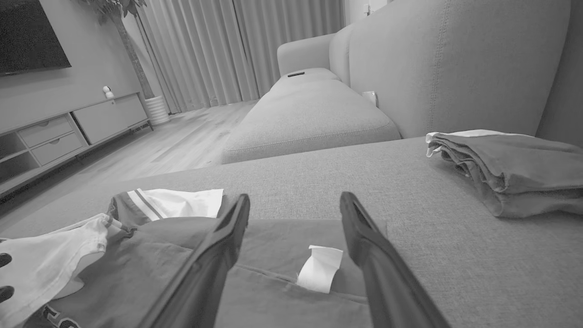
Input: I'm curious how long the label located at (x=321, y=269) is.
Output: around 33 mm
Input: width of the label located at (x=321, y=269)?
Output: around 24 mm
